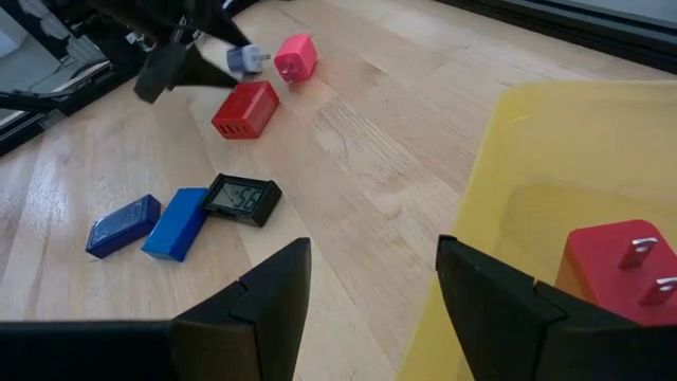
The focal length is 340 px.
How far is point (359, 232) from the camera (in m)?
0.23
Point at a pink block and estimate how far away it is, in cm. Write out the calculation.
Pixel: (297, 53)
Opposite edges: (287, 38), (305, 79)
Apparent span = √((305 - 287)² + (79 - 38)²) = 45 px
True span ≈ 5.0 cm
Depth = focal length × true span / apparent span = 340 × 5.0 / 45 = 37.8 cm
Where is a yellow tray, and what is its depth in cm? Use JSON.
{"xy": [574, 170], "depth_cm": 18.8}
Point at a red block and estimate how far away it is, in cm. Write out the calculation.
Pixel: (245, 111)
Opposite edges: (228, 137), (268, 81)
Apparent span = √((268 - 228)² + (137 - 81)²) = 69 px
True span ≈ 6.9 cm
Depth = focal length × true span / apparent span = 340 × 6.9 / 69 = 34.0 cm
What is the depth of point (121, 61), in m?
0.55
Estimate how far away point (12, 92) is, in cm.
51.8
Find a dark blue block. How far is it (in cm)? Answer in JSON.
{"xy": [128, 223], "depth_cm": 29.3}
